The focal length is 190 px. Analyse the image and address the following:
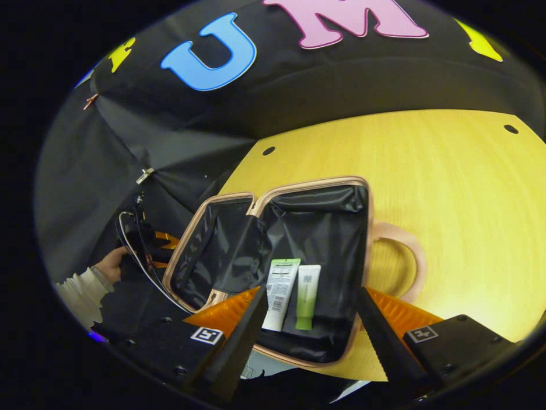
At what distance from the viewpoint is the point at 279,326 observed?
21.0cm

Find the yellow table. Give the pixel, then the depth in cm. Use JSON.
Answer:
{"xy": [458, 216], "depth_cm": 19.0}

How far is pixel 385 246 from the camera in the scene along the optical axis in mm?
244

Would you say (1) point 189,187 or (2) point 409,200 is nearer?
(2) point 409,200

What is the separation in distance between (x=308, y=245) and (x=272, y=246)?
7.4cm

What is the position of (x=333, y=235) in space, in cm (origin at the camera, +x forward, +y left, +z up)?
(28.3, -9.6, -5.6)

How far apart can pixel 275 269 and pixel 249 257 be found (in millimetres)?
49

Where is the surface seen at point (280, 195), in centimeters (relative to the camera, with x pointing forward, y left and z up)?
(36.4, -1.4, 2.1)

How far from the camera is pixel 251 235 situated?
320 mm

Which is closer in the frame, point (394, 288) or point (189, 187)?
point (394, 288)

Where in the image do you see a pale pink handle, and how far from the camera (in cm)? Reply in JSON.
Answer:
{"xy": [402, 260], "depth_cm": 21.3}

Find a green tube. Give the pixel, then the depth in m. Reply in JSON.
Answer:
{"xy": [306, 296], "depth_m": 0.231}

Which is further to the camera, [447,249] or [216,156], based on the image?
[216,156]

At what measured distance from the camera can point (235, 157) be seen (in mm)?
852

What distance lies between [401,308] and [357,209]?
0.713 feet

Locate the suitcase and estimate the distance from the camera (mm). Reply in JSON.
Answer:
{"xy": [329, 236], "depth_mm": 286}

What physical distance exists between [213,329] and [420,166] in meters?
0.441

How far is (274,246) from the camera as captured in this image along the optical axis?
34.4cm

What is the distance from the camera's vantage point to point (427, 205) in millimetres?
241

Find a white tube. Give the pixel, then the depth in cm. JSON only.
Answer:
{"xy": [281, 294], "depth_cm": 24.3}

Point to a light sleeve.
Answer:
(79, 287)

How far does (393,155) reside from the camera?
35.6cm

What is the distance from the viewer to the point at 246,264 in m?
0.296
